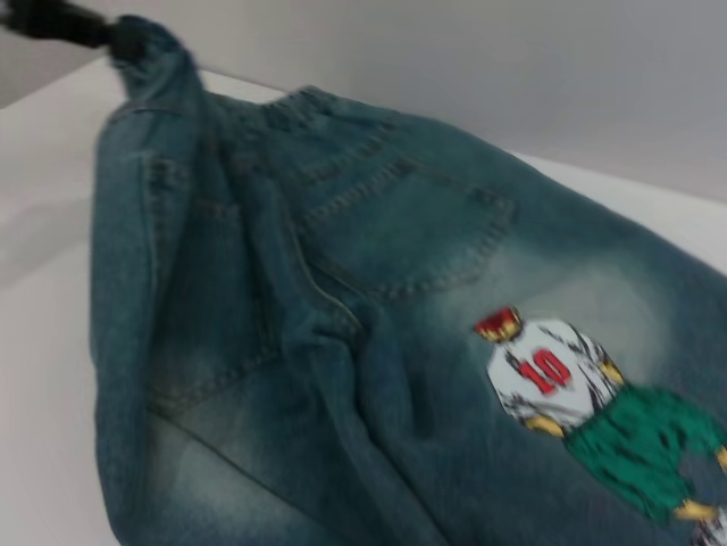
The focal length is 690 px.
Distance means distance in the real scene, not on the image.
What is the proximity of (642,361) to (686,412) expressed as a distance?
33 mm

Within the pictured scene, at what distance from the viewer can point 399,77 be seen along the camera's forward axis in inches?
21.03

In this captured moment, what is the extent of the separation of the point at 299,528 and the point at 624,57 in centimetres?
31.3

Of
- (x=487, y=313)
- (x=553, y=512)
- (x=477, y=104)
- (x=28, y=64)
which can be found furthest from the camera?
(x=28, y=64)

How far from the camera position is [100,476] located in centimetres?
32.8

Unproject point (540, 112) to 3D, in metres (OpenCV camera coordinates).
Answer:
(0.114, -0.110, 0.466)

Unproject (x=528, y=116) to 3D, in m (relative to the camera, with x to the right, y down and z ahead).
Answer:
(0.108, -0.109, 0.475)

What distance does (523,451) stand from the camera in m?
0.315

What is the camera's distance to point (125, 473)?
0.326 m

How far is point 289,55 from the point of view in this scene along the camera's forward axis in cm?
60.7

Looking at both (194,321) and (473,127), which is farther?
(473,127)

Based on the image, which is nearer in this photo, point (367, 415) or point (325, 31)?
point (367, 415)

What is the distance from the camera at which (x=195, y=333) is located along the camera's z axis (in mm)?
391

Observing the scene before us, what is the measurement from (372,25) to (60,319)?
305 millimetres

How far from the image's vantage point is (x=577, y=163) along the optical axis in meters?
0.469

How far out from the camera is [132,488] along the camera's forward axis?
12.84 inches

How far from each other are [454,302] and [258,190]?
0.533ft

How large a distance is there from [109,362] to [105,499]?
0.066 meters

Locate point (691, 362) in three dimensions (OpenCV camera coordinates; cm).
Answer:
(15.3, 4.2, 33.2)

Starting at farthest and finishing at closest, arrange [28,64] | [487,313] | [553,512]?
[28,64] → [487,313] → [553,512]

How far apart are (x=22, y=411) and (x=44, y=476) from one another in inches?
2.25

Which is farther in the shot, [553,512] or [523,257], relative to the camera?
[523,257]

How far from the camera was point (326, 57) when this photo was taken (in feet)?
1.886
